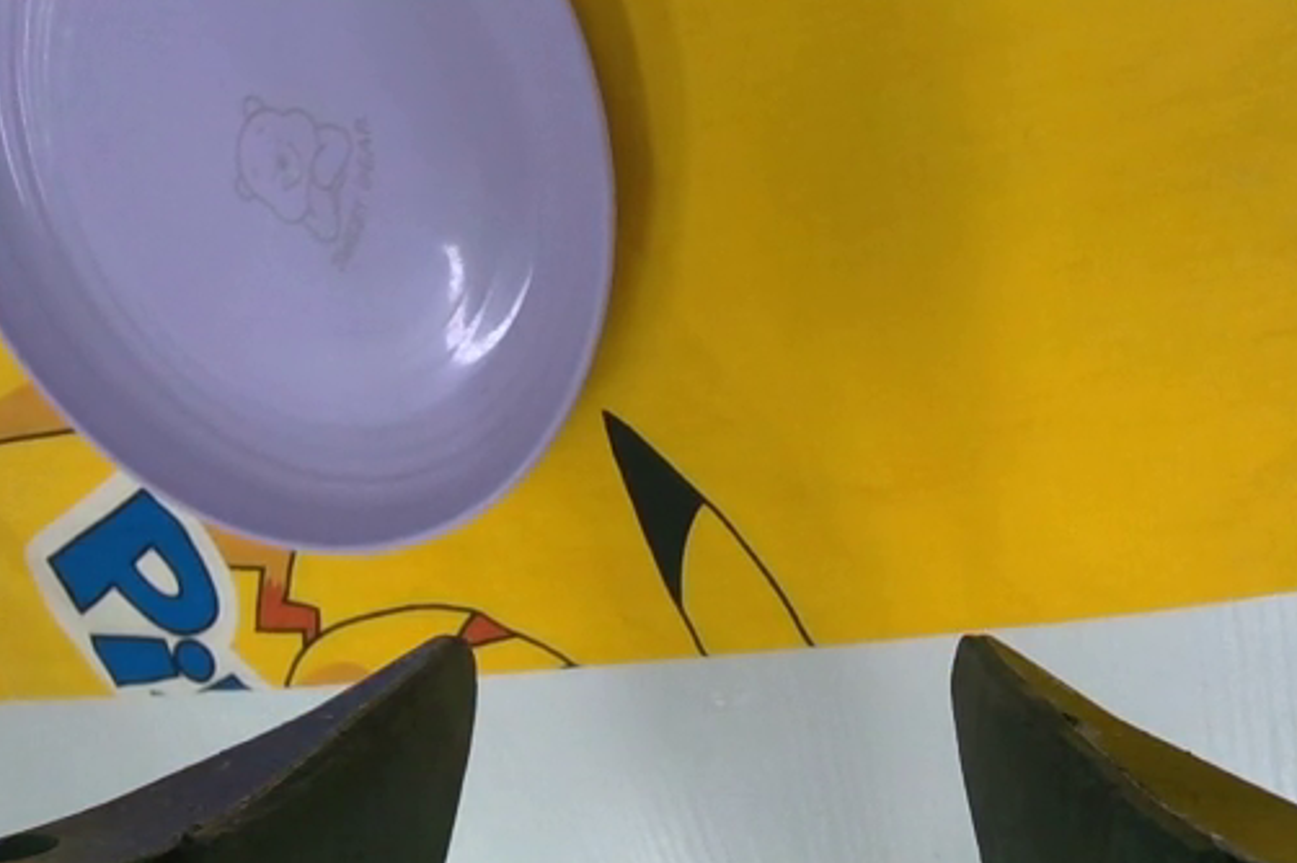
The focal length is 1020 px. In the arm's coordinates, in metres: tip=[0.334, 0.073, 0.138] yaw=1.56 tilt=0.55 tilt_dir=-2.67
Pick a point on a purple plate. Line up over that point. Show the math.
Purple plate: pixel (262, 143)
Spot straight below the gripper: (847, 420)
Offset right in the picture ~ -0.159 m
Offset up in the picture ~ 0.063 m
Picture right, in the arm's axes = (cos(yaw), sin(yaw)) = (cos(1.56), sin(1.56)) = (0.011, 1.000)
Picture up, in the arm's axes = (-sin(yaw), cos(yaw)) = (-1.000, 0.011)
Move = offset right * picture right + offset up * picture up = -0.159 * (0.011, 1.000) + 0.063 * (-1.000, 0.011) = (-0.065, -0.158) m
New position = tip + move = (0.334, 0.073) + (-0.065, -0.158) = (0.269, -0.085) m
Length of the move = sqrt((-0.065)**2 + (-0.158)**2) = 0.171 m
Lined up to begin with (within 0.02 m)? 0.171 >= 0.02, so no
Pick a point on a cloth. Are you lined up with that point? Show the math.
Cloth: pixel (1089, 259)
Spot straight below the gripper: (847, 420)
Offset right in the picture ~ 0.053 m
Offset up in the picture ~ 0.044 m
Picture right, in the arm's axes = (cos(yaw), sin(yaw)) = (cos(1.56), sin(1.56)) = (0.011, 1.000)
Picture up, in the arm's axes = (-sin(yaw), cos(yaw)) = (-1.000, 0.011)
Move = offset right * picture right + offset up * picture up = 0.053 * (0.011, 1.000) + 0.044 * (-1.000, 0.011) = (-0.043, 0.053) m
New position = tip + move = (0.334, 0.073) + (-0.043, 0.053) = (0.291, 0.126) m
Length of the move = sqrt((-0.043)**2 + 0.053**2) = 0.068 m
Lined up (within 0.02 m)? 0.068 >= 0.02, so no
